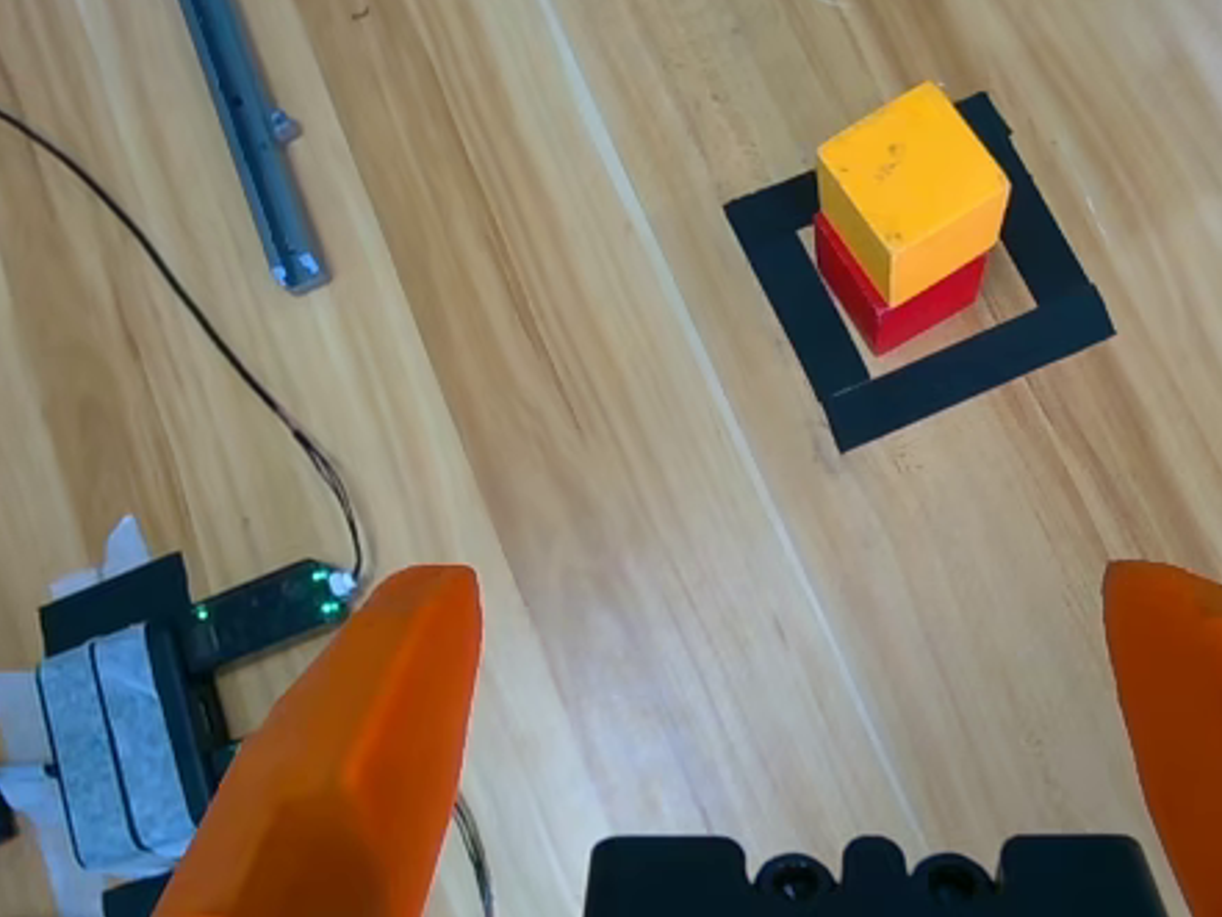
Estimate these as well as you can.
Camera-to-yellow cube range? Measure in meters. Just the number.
0.302
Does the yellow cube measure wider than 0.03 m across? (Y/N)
Y
